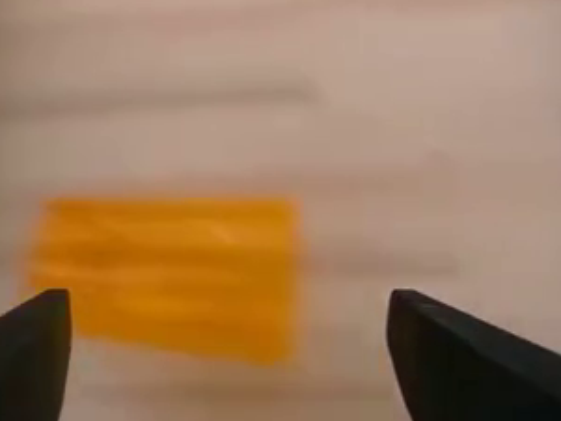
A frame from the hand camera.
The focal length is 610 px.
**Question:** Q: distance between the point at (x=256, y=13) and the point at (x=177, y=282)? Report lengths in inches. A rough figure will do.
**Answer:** Around 4 in.

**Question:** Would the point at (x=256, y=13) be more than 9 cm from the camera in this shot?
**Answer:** Yes

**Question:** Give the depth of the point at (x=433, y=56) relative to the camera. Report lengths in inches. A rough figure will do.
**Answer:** Around 8 in.

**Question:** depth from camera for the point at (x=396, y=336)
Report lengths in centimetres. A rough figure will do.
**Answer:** 11 cm, roughly.

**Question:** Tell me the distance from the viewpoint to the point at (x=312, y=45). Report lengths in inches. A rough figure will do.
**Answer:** I'd estimate 8 in.

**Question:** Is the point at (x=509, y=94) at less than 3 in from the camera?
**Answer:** No

